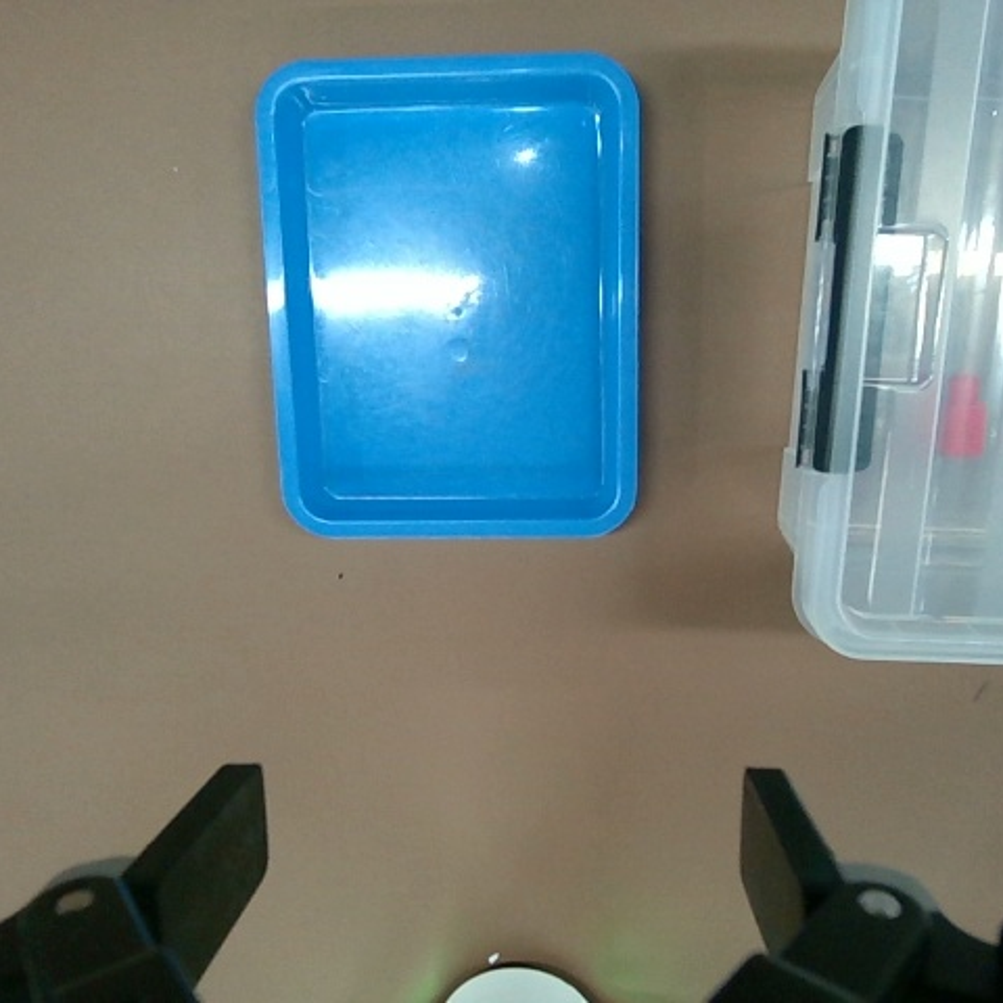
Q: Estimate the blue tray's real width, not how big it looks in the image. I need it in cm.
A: That'd be about 27 cm.
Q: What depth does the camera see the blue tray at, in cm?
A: Around 61 cm.
